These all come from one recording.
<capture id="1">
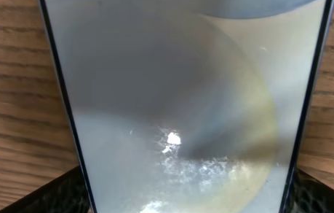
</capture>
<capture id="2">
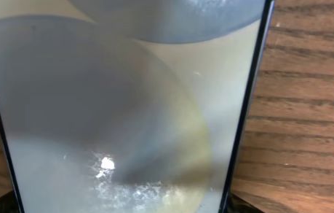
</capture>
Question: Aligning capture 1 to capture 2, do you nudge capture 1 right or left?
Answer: left

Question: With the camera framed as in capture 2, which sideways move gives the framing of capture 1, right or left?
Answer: left

